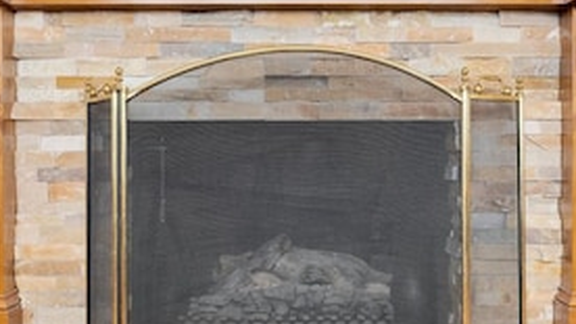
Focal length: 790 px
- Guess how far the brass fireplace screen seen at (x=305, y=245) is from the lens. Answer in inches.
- 63.2 inches
